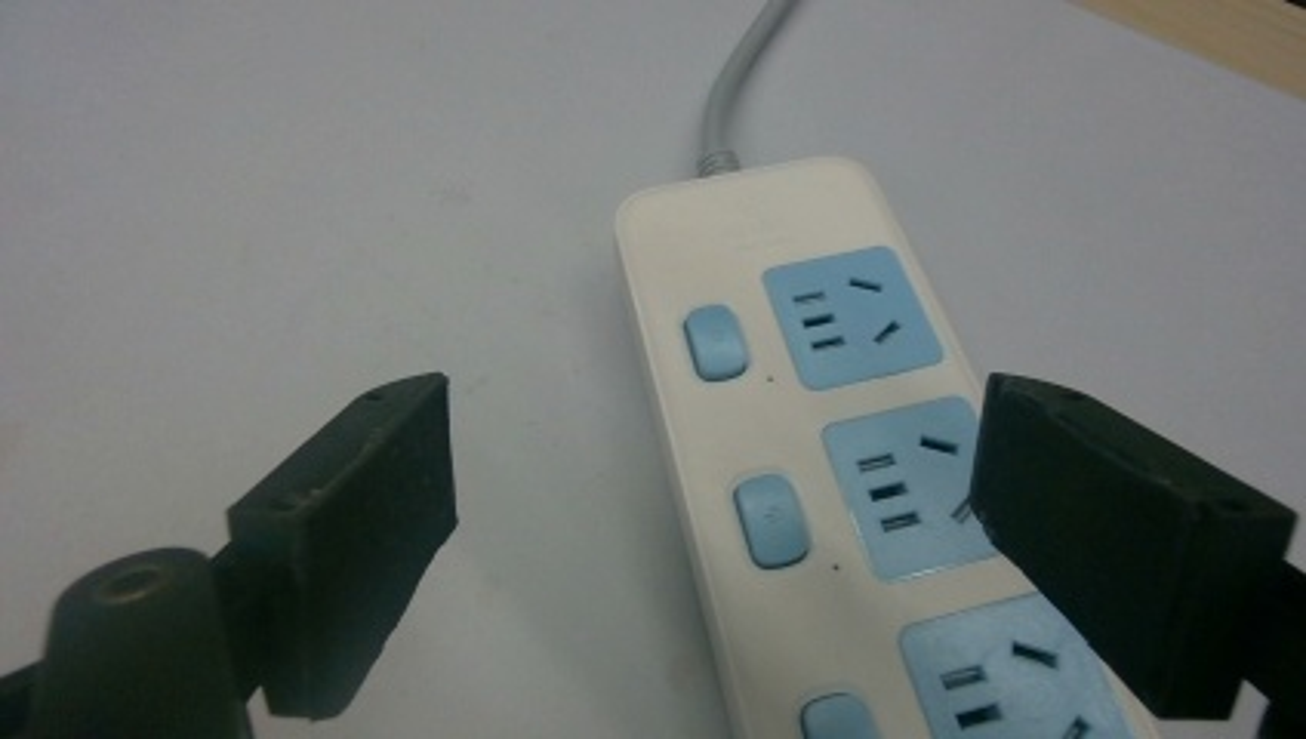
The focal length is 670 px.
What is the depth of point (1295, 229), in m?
0.204
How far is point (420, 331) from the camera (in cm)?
19.2
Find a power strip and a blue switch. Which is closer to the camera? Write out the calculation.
Power strip: pixel (885, 632), depth ≈ 12.4 cm
Blue switch: pixel (719, 349), depth ≈ 15.1 cm
Compare the depths: 12.4 < 15.1
Closer: power strip
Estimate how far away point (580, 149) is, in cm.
22.4
